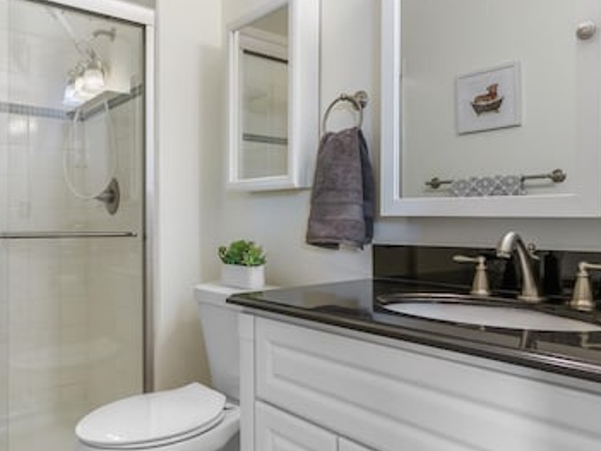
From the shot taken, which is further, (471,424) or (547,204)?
(547,204)

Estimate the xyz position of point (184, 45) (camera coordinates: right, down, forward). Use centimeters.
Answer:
(-50, -75, 208)

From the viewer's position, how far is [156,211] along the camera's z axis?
1985 millimetres

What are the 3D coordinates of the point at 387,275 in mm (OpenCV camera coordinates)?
(248, 151, 1553)

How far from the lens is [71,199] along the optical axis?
2.02 meters

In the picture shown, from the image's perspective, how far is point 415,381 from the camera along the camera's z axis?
2.91 feet

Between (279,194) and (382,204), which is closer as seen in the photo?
(382,204)

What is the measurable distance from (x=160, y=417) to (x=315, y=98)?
1.13 meters

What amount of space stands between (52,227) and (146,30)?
2.95 ft

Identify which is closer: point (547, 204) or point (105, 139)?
point (547, 204)

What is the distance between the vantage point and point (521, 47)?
131 cm

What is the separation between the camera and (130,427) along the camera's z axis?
1.33 metres

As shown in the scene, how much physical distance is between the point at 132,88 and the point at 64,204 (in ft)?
1.86

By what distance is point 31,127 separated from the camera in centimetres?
194

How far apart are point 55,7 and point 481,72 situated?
1533 millimetres

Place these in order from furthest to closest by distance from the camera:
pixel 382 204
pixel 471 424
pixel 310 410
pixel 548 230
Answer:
pixel 382 204
pixel 548 230
pixel 310 410
pixel 471 424

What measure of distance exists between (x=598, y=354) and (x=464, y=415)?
0.21 meters

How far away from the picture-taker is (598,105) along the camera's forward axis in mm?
1171

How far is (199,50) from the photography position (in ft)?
6.99

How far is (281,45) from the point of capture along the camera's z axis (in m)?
1.78

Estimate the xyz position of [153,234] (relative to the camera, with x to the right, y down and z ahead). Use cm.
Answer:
(-61, 4, 199)

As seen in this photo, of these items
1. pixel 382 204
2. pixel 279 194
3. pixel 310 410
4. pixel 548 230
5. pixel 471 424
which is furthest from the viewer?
pixel 279 194

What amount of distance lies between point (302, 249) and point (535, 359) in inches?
44.3
